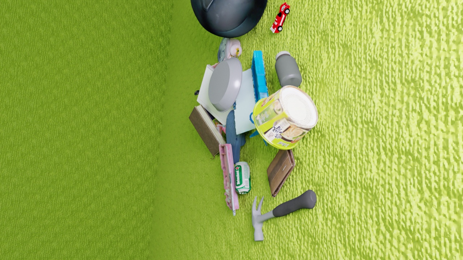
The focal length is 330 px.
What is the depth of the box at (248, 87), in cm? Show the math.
Opposite edges: (261, 51), (239, 134)
Physical span across the line of sight ≈ 28.4 cm
Span in the image = √((261 - 239)² + (134 - 51)²) = 86 px
Distance from the camera = focal length · physical span / span in the image = 330 · 28.4 / 86 = 109.0 cm
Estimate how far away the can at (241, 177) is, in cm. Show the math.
Opposite edges: (241, 161), (243, 194)
Physical span across the line of sight ≈ 11.0 cm
Span in the image = √((243 - 241)² + (194 - 161)²) = 33 px
Distance from the camera = focal length · physical span / span in the image = 330 · 11.0 / 33 = 110.0 cm
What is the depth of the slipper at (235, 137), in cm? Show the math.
Opposite edges: (232, 110), (234, 163)
Physical span across the line of sight ≈ 19.4 cm
Span in the image = √((234 - 232)² + (163 - 110)²) = 53 px
Distance from the camera = focal length · physical span / span in the image = 330 · 19.4 / 53 = 120.8 cm
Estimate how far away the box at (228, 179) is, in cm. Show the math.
Opposite edges: (224, 144), (233, 215)
Physical span across the line of sight ≈ 24.8 cm
Span in the image = √((233 - 224)² + (215 - 144)²) = 72 px
Distance from the camera = focal length · physical span / span in the image = 330 · 24.8 / 72 = 113.7 cm
